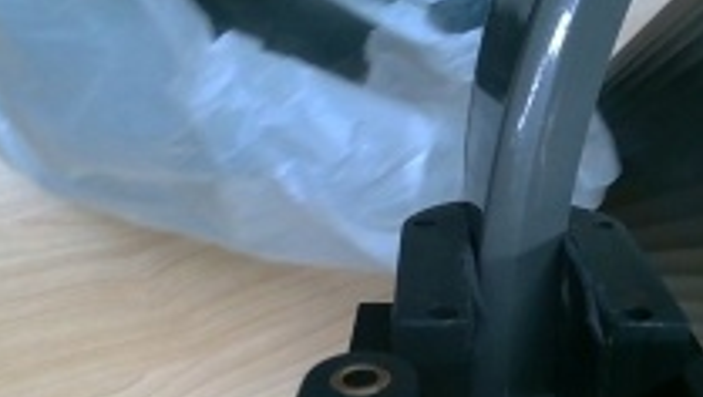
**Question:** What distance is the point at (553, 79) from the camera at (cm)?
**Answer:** around 8.5 cm

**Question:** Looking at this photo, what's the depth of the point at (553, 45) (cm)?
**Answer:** around 8.4 cm

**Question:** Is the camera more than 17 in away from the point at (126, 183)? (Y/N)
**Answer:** N

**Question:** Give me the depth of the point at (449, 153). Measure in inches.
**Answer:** around 10.2 in

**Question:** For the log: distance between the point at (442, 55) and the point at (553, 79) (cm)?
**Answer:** around 14.9 cm

